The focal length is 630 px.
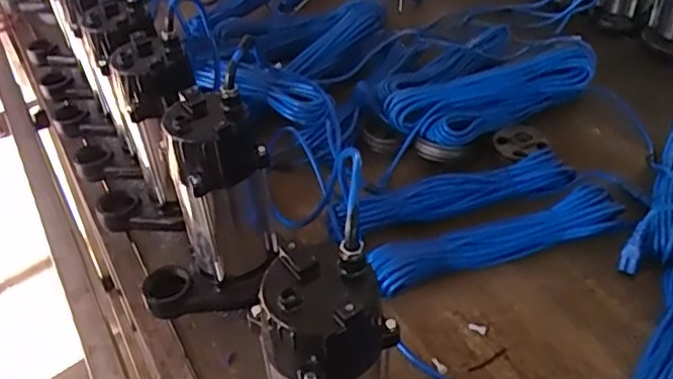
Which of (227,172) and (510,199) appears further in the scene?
(510,199)

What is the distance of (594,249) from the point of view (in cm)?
81.5

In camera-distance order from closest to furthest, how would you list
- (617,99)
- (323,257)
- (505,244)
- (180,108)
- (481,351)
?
(323,257), (180,108), (481,351), (505,244), (617,99)

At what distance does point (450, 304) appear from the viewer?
2.541ft

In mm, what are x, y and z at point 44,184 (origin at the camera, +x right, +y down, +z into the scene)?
(-410, -7, 886)

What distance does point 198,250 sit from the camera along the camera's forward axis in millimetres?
744

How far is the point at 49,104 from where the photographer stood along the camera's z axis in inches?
42.86

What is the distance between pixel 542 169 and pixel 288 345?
578 millimetres

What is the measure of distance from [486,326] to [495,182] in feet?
0.775

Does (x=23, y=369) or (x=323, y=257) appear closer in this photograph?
(x=323, y=257)

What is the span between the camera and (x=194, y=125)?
0.628 metres

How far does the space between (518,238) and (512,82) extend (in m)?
0.288

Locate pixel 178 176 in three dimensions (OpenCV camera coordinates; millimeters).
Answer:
(-168, -14, 668)

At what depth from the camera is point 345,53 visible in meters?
1.143

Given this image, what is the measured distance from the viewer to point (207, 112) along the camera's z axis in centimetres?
64.1

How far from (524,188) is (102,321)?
23.22 inches

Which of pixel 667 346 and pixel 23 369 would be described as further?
pixel 23 369

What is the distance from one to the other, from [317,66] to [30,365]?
1400 millimetres

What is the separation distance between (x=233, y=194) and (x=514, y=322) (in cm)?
36.8

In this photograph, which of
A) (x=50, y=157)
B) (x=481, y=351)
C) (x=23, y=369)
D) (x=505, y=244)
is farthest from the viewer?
(x=23, y=369)

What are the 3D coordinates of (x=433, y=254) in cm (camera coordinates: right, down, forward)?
(12.1, 8.1, 78.3)

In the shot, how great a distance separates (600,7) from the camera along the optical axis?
129.0 cm

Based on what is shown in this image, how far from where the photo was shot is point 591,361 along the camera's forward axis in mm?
702
